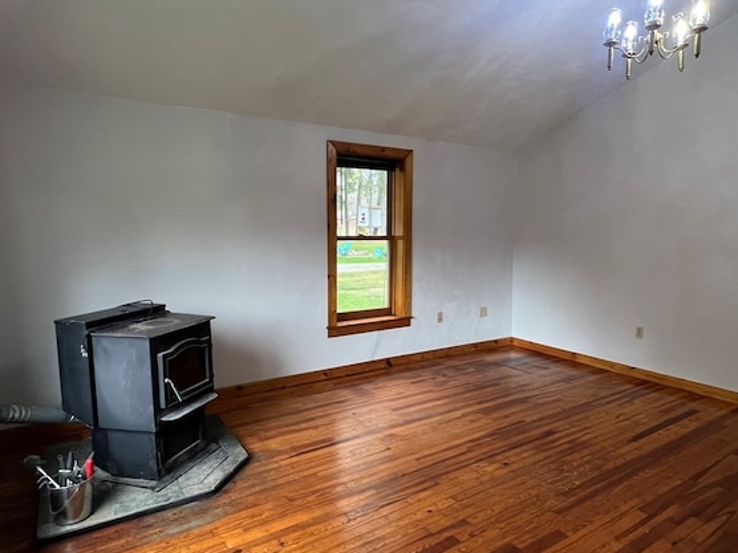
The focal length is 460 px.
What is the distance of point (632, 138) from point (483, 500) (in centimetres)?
348

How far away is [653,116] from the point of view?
386 cm

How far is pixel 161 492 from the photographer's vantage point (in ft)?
7.61

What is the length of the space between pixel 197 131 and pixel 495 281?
134 inches

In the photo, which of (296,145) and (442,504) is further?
(296,145)

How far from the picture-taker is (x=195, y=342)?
103 inches

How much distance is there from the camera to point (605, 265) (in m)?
4.33

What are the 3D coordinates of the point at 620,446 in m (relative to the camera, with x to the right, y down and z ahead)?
(1.55, 1.05, 2.77)

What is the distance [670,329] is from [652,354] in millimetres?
287

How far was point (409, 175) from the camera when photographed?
174 inches

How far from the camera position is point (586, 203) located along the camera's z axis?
447 centimetres

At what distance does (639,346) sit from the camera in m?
4.09

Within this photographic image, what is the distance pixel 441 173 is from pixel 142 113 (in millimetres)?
2712

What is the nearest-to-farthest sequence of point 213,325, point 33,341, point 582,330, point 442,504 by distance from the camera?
point 442,504 → point 33,341 → point 213,325 → point 582,330

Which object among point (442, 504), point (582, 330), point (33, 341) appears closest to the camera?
point (442, 504)

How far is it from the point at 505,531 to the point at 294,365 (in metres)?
2.32

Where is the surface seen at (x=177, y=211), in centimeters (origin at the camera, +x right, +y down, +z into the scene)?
(-137, -47, 334)

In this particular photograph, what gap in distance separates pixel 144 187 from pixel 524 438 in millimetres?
3055

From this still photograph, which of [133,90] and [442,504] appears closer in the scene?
[442,504]

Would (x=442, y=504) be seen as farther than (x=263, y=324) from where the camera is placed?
No

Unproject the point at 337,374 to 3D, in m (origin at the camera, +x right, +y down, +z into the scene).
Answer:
(-0.28, 0.89, 4.16)

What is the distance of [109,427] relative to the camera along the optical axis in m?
2.40

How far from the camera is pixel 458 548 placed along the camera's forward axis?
191 cm
